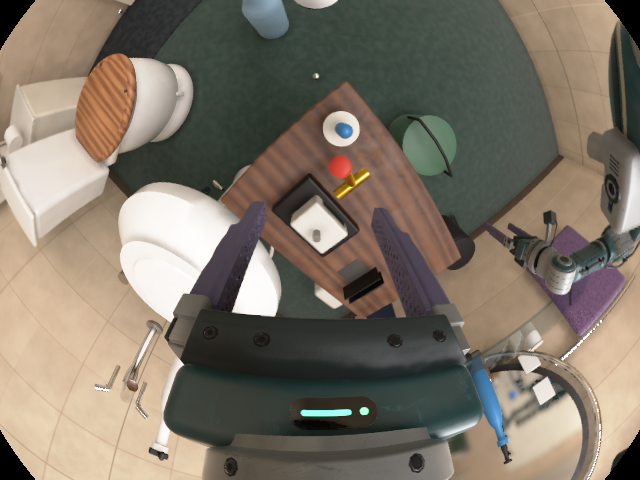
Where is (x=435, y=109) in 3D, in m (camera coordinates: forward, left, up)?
(1.084, -0.706, 0.798)

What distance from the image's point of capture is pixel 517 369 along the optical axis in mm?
704

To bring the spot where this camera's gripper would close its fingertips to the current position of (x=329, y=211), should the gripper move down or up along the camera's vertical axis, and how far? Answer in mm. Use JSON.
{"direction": "up", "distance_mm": 37}

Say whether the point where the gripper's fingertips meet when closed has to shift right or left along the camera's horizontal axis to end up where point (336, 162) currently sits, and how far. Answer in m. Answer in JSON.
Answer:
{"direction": "right", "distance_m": 0.022}

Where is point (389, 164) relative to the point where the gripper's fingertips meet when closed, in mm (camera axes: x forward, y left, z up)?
(298, -155, 149)

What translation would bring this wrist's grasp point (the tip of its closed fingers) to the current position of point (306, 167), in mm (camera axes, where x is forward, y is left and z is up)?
(301, 29, 137)

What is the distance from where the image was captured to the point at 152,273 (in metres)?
0.47

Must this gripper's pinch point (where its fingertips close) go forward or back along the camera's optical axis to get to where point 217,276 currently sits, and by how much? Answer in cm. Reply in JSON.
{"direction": "back", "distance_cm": 7.9}

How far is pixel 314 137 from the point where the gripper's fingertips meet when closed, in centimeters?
33.0

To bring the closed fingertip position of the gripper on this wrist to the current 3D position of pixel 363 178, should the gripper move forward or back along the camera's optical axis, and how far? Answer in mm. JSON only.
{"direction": "forward", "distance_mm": 205}

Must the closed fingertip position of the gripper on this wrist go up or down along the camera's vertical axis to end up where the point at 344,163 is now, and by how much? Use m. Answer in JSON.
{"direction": "up", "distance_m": 0.080}

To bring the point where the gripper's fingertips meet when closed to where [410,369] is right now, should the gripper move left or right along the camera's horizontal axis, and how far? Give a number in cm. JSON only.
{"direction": "right", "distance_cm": 2.4}

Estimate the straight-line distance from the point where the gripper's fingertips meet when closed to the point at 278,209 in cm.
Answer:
33.2

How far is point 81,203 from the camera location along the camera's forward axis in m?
0.62

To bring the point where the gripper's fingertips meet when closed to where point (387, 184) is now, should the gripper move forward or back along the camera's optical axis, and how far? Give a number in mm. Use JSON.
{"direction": "forward", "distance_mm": 323}

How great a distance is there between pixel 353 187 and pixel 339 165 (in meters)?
0.11

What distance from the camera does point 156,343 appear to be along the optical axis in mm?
943

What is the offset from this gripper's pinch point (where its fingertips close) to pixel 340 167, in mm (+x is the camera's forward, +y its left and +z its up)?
(113, -27, 74)
